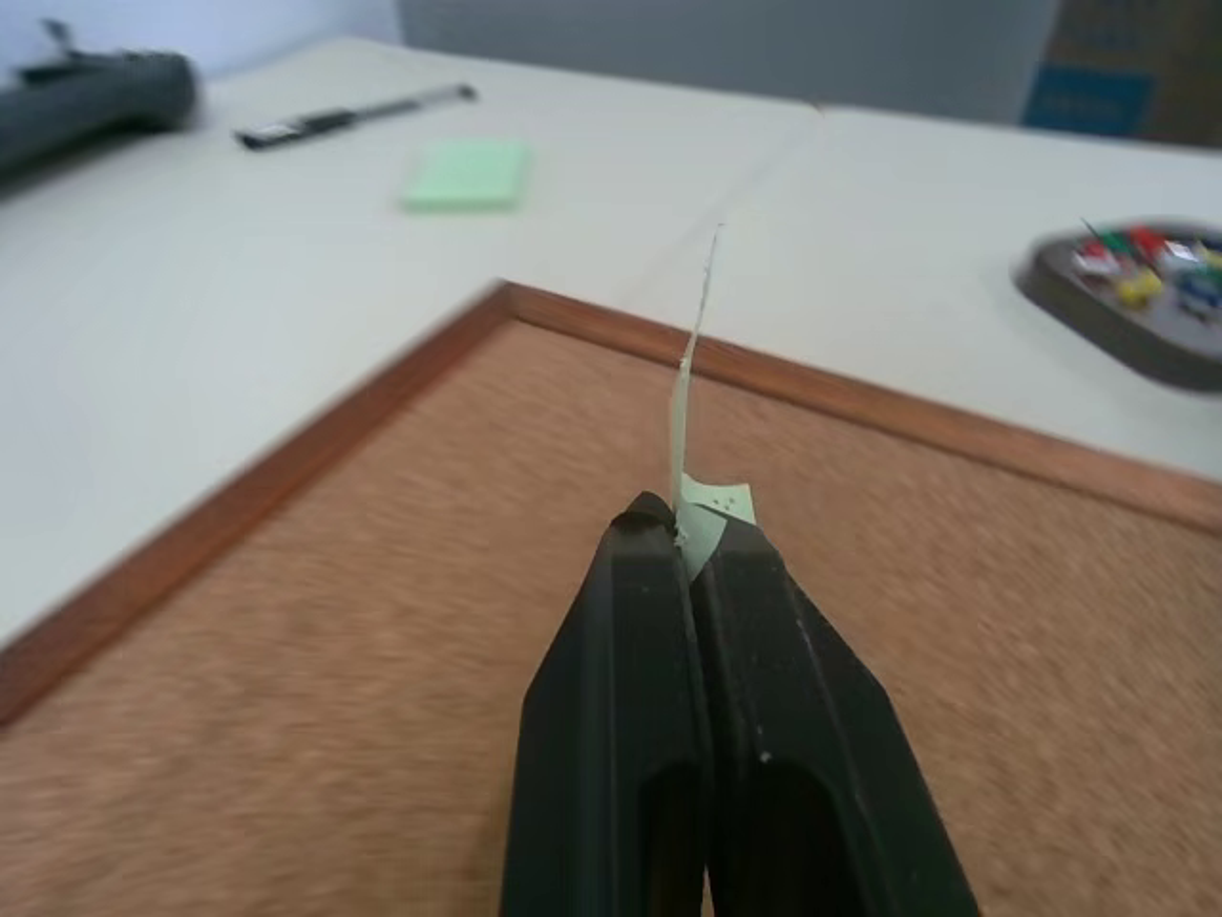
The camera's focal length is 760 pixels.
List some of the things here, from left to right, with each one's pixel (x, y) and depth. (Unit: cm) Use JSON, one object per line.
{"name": "black pen", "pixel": [304, 127], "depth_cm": 42.5}
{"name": "cork board", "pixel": [321, 719], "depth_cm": 14.1}
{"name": "green sticky note pad", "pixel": [463, 174], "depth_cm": 36.6}
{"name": "colorful push pin", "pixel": [1102, 264], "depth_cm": 27.2}
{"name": "colorful push pin", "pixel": [1116, 241], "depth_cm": 28.5}
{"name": "colorful push pin", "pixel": [1135, 291], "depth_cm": 26.0}
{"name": "colorful push pin", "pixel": [1150, 243], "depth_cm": 28.3}
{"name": "gray tray", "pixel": [1167, 344], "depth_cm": 23.4}
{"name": "colorful push pin", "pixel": [1175, 258], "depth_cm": 27.4}

